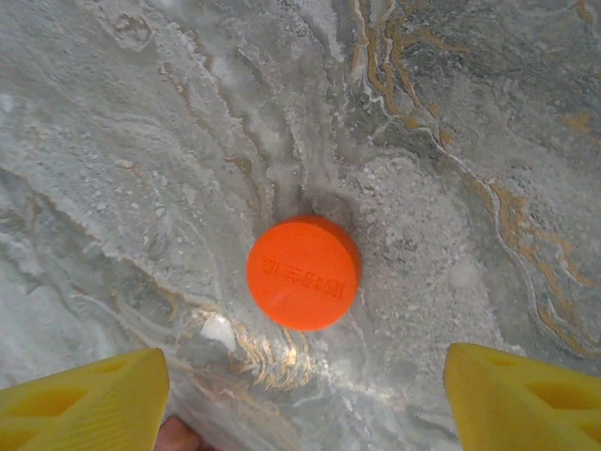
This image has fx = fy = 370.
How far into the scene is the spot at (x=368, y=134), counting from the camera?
Approximately 6.3 inches.
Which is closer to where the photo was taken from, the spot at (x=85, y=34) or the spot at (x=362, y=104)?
The spot at (x=362, y=104) is the nearer one.
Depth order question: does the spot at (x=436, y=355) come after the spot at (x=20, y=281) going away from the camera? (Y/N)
N
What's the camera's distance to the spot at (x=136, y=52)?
Roughly 7.2 inches.
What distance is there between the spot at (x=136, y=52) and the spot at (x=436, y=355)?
I'd say 8.2 inches.
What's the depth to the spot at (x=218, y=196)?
7.3 inches, roughly.
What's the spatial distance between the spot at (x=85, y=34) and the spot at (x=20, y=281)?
About 6.2 inches apart.
